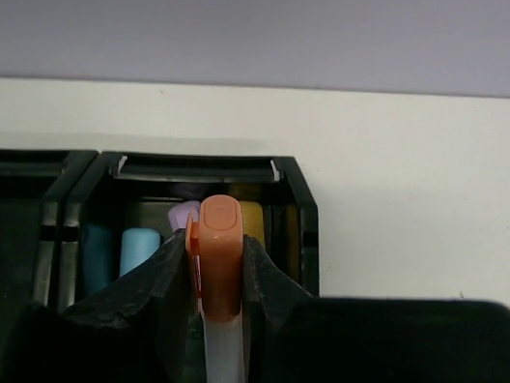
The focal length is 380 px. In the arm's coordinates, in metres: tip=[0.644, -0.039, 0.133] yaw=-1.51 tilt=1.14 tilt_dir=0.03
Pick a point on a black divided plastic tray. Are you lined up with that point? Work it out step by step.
Black divided plastic tray: pixel (203, 168)
Where the gripper would land if lowered vertically: (216, 243)
Gap right in the image ≈ -0.008 m
Gap up in the image ≈ 0.054 m
Image right, in the arm's axes = (cos(yaw), sin(yaw)) = (cos(-1.51), sin(-1.51)) = (0.061, -0.998)
Image up, in the arm's axes = (-sin(yaw), cos(yaw)) = (0.998, 0.061)
Move = gap right × image right + gap up × image up = -0.008 × (0.061, -0.998) + 0.054 × (0.998, 0.061) = (0.053, 0.011) m
Goal = tip + move = (0.644, -0.039) + (0.053, 0.011) = (0.697, -0.028) m
Length of the move = √(0.053² + 0.011²) = 0.054 m
Lined up (within 0.02 m)? 0.054 ≥ 0.02, so no
